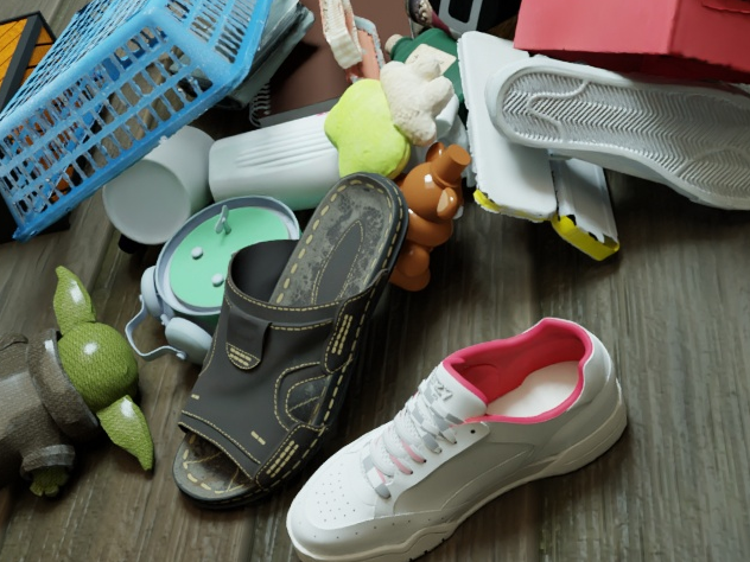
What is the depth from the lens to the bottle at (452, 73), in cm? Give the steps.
Edges: (391, 37), (453, 133)
Real size across the view: about 10.2 cm
Size in pixels = sqrt((453 - 391)^2 + (133 - 37)^2) = 114 px
Focal length: about 1090 px
Distance = focal length * real size / size in pixels = 1090 * 10.2 / 114 = 97.5 cm
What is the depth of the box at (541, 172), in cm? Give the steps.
Edges: (459, 39), (603, 260)
Real size across the view: about 20.8 cm
Size in pixels = sqrt((603 - 459)^2 + (260 - 39)^2) = 264 px
Distance = focal length * real size / size in pixels = 1090 * 20.8 / 264 = 85.9 cm
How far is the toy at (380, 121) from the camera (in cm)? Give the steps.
Edges: (338, 167), (453, 60)
Real size across the view: about 12.0 cm
Size in pixels = sqrt((453 - 338)^2 + (167 - 60)^2) = 157 px
Distance = focal length * real size / size in pixels = 1090 * 12.0 / 157 = 83.3 cm
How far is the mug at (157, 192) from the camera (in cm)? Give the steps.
Edges: (111, 224), (214, 140)
Real size across the view: about 11.7 cm
Size in pixels = sqrt((214 - 111)^2 + (224 - 140)^2) = 133 px
Distance = focal length * real size / size in pixels = 1090 * 11.7 / 133 = 95.9 cm
